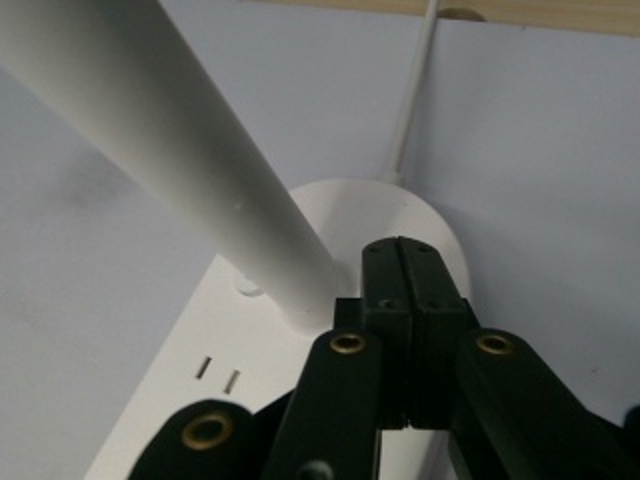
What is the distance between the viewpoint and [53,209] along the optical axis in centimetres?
26.6

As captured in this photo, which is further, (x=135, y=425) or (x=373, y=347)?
(x=135, y=425)

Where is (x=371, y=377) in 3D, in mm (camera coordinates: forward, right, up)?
(61, 7, -19)

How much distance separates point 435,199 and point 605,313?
7.8cm

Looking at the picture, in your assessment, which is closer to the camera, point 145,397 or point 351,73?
point 145,397

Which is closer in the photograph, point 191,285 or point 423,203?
point 423,203

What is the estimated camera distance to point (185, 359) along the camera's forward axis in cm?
15.4

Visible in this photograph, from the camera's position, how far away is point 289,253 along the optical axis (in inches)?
4.18

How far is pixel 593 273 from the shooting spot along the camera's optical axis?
0.15m

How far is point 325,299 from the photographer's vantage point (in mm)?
114

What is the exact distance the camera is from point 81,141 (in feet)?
0.95

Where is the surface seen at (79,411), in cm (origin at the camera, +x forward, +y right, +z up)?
(19.3, -10.3, -7.3)

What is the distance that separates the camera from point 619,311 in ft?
0.47

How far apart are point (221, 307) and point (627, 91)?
19.1 centimetres

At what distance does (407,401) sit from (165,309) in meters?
0.15

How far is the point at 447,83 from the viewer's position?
0.701 ft

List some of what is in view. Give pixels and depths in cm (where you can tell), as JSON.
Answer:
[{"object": "cord", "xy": [413, 97]}, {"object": "stem", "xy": [157, 151], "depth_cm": 7.2}]

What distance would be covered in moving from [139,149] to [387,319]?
0.160 ft
